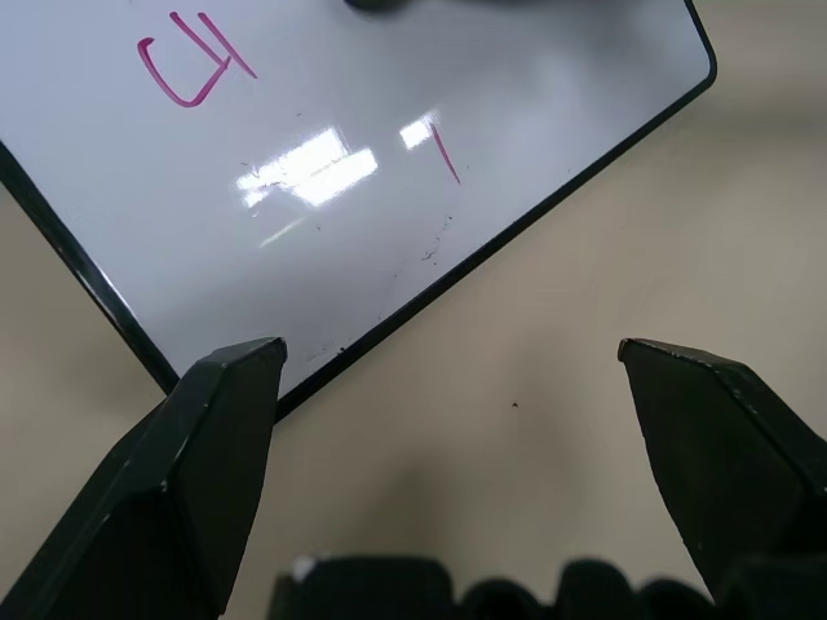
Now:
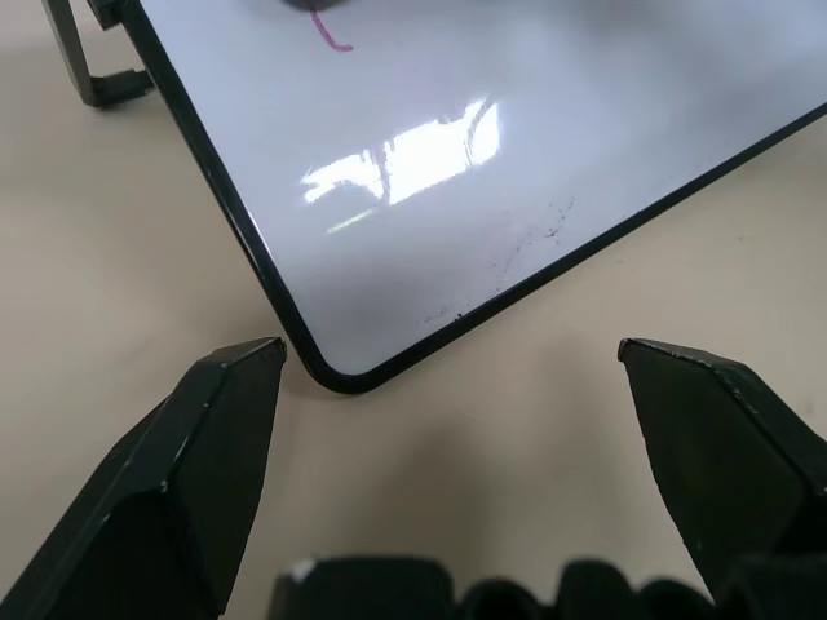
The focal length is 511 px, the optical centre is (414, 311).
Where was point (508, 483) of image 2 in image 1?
[398, 507]
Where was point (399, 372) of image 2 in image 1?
[288, 412]
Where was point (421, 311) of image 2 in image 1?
[304, 351]
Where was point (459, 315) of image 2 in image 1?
[342, 349]
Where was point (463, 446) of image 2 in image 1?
[354, 476]
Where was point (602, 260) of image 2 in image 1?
[483, 273]
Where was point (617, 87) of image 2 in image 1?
[483, 102]
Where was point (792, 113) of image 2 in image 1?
[656, 107]
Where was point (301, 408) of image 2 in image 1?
hidden
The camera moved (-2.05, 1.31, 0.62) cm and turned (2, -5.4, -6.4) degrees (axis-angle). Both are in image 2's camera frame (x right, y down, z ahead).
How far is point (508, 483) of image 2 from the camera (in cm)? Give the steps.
Match in image 1: (398, 507)
Lens distortion: small
With the camera's turn undone = (398, 507) rotated by (-2, 5.4, 6.4) degrees = (423, 527)
Shift in x = 423 - 508 = -85 px
Pixels from centre = 423 - 414 = 9 px
Depth = (focal length × move right - pixels from centre × move ahead) / shift = (511 × (-2.05) - 9 × 0.62) / (-85) = (-1047.55 - 5.58) / (-85) = -1053.13 / (-85) = 12.4 cm
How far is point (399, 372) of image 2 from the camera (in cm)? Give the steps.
Match in image 1: (288, 412)
Lens distortion: small
With the camera's turn undone = (288, 412) rotated by (-2, 5.4, 6.4) degrees = (326, 417)
Shift in x = 326 - 399 = -73 px
Pixels from centre = 326 - 414 = -88 px
Depth = (focal length × move right - pixels from centre × move ahead) / shift = (511 × (-2.05) - (-88) × 0.62) / (-73) = (-1047.55 - (-54.56)) / (-73) = -992.99 / (-73) = 13.6 cm
